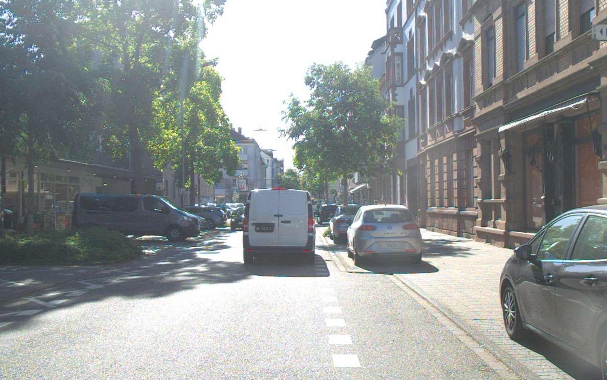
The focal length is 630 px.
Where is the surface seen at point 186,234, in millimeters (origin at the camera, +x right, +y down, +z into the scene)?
(-5058, 1835, 27475)

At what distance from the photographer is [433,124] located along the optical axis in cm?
3248

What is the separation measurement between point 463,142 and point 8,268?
58.7ft

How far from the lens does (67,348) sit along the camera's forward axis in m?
6.75

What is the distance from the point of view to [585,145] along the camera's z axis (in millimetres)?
16089

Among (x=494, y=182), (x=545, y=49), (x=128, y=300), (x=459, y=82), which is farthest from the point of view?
(x=459, y=82)

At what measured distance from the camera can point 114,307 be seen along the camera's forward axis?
958 cm

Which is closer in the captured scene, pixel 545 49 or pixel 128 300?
pixel 128 300

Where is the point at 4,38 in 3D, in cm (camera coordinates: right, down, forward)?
(-852, -409, 1836)

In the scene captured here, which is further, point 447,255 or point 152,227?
point 152,227

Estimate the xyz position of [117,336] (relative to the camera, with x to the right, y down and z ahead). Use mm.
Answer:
(-2142, 1610, 7362)

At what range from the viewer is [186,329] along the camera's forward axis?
7.56 metres

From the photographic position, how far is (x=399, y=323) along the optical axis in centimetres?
805

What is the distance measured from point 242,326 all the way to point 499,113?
15560 millimetres

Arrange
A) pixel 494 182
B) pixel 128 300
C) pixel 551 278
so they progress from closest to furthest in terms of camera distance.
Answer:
pixel 551 278 < pixel 128 300 < pixel 494 182

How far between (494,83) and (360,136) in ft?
27.7

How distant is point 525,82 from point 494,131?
2.90 m

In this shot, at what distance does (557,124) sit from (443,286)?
8166mm

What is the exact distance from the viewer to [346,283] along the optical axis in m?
11.9

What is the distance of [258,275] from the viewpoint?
13390 mm

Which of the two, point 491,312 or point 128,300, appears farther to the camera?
point 128,300

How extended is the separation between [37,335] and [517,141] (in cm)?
1632

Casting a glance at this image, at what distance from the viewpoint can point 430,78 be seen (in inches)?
1249
